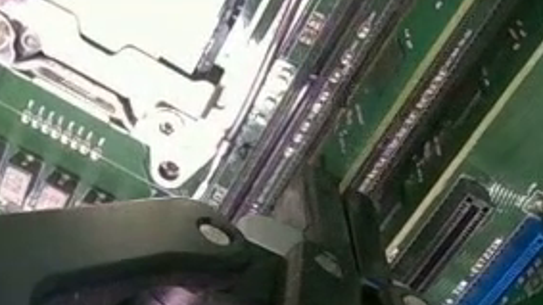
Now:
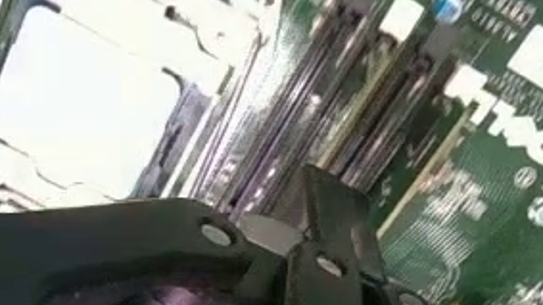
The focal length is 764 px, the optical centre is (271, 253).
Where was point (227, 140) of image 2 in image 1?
out of view
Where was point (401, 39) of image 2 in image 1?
out of view
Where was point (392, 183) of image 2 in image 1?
[512, 41]
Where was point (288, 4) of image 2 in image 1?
out of view
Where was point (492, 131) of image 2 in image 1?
out of view
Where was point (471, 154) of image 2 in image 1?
out of view
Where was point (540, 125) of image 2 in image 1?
out of view
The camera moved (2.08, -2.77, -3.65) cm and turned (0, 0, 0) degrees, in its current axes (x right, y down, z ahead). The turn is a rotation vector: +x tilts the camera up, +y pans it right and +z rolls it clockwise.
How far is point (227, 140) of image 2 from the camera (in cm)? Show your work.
In image 1: out of view, so can't triangulate
Depth by eye ≈ 20.2 cm
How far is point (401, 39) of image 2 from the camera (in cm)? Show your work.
In image 1: out of view, so can't triangulate
Depth by eye ≈ 17.0 cm
